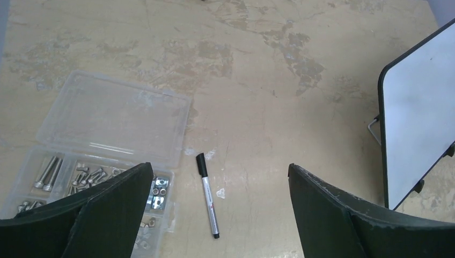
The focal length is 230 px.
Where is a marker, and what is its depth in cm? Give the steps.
Position in the image: (199, 158)
Endpoints: (199, 154), (215, 238)
Apparent size = sqrt((215 - 199)^2 + (238 - 154)^2) = 86 px
Actual size: about 13.9 cm
Distance from the camera = focal length * actual size / apparent size = 230 * 13.9 / 86 = 37.2 cm
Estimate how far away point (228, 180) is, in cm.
40.9
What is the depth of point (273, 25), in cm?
54.1
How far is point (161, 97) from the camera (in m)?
0.42
